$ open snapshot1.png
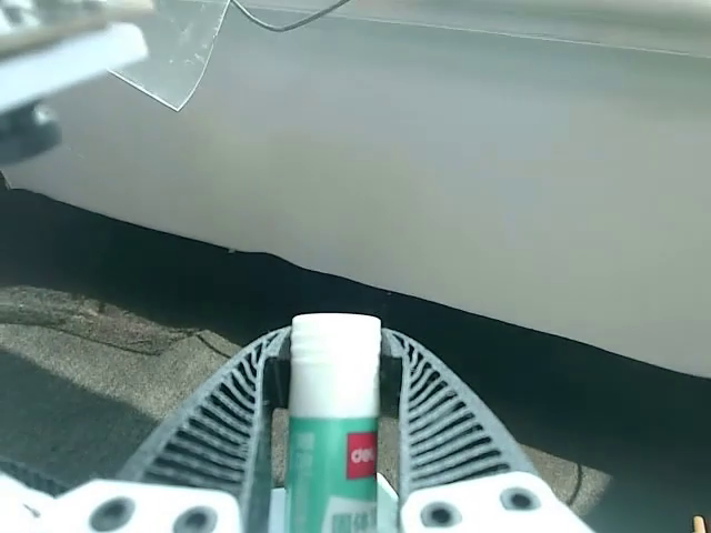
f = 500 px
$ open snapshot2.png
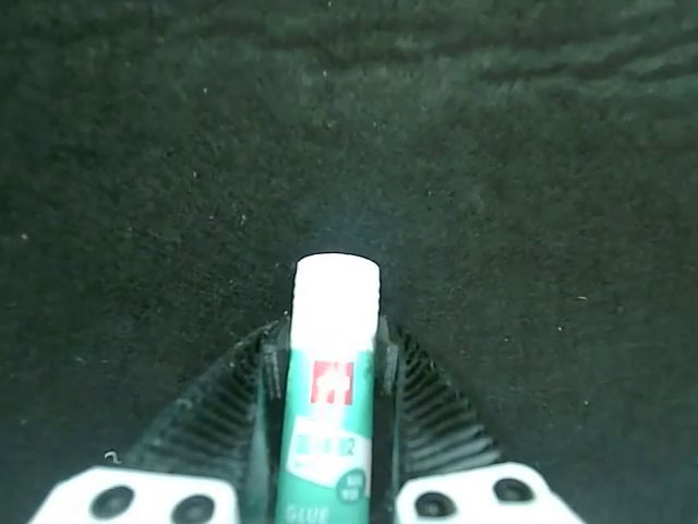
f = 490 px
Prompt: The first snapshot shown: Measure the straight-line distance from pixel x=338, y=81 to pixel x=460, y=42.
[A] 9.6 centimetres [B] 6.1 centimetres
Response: [A]

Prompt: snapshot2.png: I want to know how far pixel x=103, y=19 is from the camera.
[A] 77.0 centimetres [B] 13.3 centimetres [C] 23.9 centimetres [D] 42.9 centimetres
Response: [B]

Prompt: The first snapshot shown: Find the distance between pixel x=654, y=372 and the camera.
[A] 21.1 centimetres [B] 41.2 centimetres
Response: [B]

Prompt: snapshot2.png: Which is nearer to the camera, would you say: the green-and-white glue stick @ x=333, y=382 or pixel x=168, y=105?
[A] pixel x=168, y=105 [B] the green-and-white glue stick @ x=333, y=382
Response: [B]

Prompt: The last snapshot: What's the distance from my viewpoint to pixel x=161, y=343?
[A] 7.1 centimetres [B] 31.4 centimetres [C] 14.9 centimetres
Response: [C]

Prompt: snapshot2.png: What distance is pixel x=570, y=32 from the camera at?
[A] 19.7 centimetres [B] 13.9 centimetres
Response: [B]

